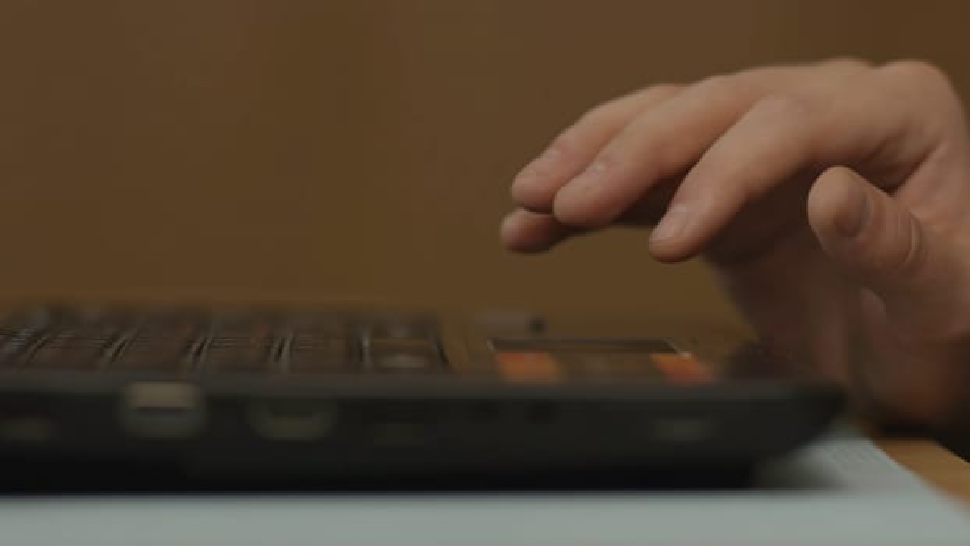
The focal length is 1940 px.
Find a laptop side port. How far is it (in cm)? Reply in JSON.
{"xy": [292, 420], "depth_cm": 32.8}
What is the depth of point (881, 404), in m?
0.49
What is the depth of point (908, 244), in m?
0.41
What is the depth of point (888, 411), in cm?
48.7
